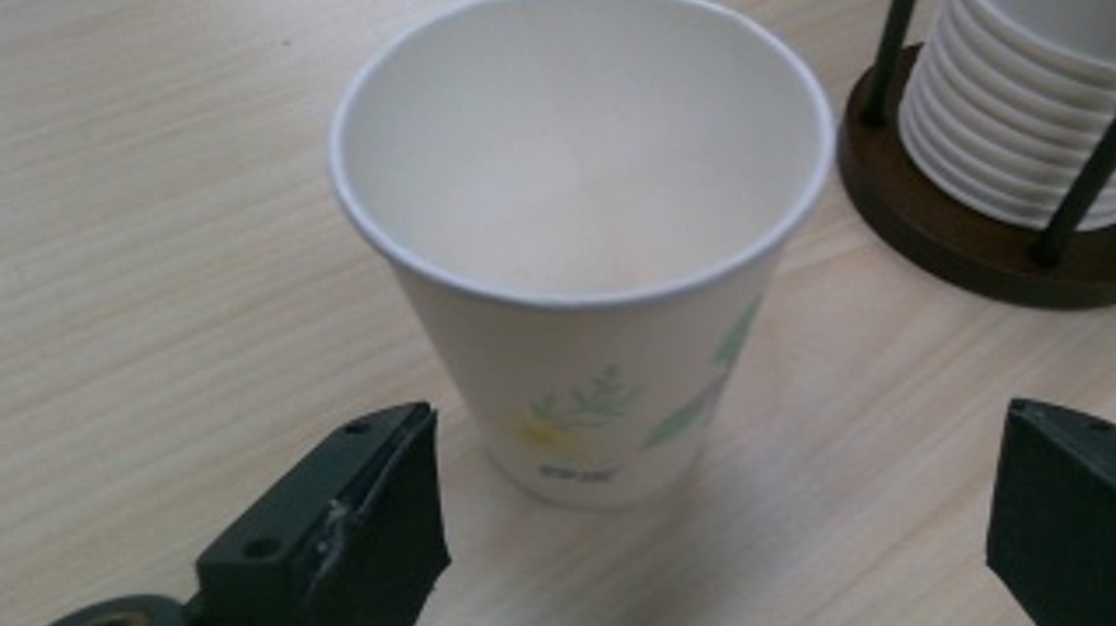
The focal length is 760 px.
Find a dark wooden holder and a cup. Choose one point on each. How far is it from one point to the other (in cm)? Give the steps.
Dark wooden holder: pixel (970, 250), depth ≈ 19.7 cm
Cup: pixel (585, 131), depth ≈ 14.7 cm
Difference across the image ≈ 9.7 cm
Depth difference = 19.7 - 14.7 = 5.0 cm
Total distance = √(difference across the image² + depth difference²) = √(9.7² + 5.0²) = 10.9 cm
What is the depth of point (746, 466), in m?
0.173
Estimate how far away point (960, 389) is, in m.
0.186
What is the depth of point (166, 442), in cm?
16.9
